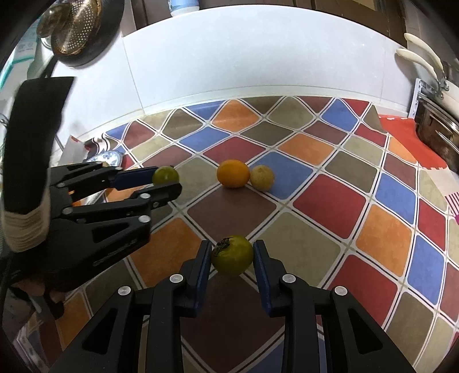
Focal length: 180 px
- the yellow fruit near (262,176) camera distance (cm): 17.1
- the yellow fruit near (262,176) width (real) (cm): 2.4
